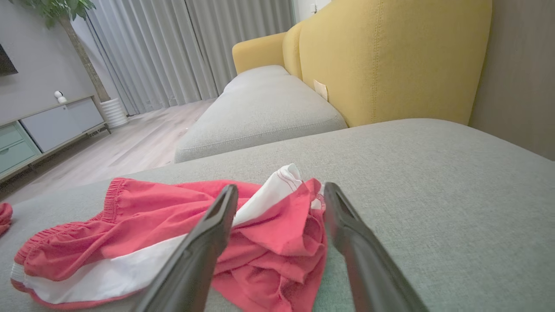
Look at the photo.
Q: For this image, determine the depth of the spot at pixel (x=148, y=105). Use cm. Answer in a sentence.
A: The depth of the spot at pixel (x=148, y=105) is 363.9 cm.
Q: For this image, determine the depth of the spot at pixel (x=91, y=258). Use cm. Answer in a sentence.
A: The depth of the spot at pixel (x=91, y=258) is 19.5 cm.
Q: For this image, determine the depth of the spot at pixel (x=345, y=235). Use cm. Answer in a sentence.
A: The depth of the spot at pixel (x=345, y=235) is 8.0 cm.
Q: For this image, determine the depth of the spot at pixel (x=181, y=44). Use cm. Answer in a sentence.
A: The depth of the spot at pixel (x=181, y=44) is 324.6 cm.
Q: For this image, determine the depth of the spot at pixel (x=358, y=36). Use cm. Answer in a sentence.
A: The depth of the spot at pixel (x=358, y=36) is 52.9 cm.
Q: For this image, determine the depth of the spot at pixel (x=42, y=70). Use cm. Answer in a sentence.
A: The depth of the spot at pixel (x=42, y=70) is 225.4 cm.
